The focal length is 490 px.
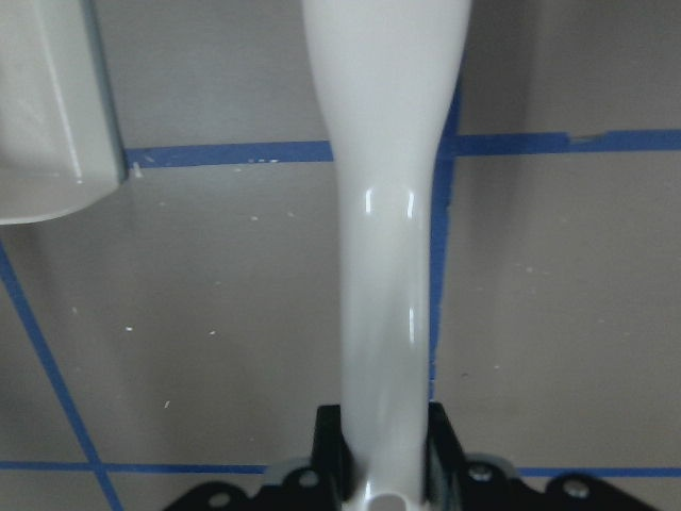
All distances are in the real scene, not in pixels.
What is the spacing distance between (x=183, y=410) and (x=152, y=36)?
23.3 centimetres

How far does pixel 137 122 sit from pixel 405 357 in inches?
6.89

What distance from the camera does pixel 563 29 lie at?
200 mm

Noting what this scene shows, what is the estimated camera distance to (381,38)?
0.11 m

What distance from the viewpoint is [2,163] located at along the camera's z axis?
0.24 metres

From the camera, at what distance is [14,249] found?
27.0 centimetres

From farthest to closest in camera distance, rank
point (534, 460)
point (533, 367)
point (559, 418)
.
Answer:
point (534, 460), point (559, 418), point (533, 367)

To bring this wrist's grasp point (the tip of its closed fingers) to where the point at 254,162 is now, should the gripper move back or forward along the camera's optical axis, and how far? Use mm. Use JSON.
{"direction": "forward", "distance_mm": 76}

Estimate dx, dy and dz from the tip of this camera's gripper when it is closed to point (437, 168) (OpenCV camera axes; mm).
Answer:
(33, -100, 73)

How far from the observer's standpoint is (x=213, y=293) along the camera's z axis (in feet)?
0.91

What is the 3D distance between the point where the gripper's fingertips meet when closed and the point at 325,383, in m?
0.15

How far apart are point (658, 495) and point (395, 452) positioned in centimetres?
33.5

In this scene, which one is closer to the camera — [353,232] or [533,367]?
[353,232]

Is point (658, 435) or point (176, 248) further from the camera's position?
point (658, 435)

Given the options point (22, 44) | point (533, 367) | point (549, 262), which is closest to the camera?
point (22, 44)

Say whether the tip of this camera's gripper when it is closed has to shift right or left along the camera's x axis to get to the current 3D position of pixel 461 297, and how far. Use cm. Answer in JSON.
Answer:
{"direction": "right", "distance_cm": 5.3}

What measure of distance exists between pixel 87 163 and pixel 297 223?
105mm

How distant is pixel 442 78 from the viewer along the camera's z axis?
117 millimetres

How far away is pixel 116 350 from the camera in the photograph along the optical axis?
1.003ft

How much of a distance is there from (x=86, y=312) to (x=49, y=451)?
0.482ft

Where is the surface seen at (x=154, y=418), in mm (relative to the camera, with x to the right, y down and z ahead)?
(-128, 111, 337)

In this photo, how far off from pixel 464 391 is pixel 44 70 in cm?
28.2

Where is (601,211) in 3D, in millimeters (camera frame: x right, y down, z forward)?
(127, -22, 241)

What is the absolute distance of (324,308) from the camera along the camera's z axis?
0.920 ft

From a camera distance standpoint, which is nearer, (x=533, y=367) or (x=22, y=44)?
(x=22, y=44)

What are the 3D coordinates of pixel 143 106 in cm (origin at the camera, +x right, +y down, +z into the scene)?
(-9.1, -6.9, 22.5)

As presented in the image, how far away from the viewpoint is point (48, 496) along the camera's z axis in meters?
0.39
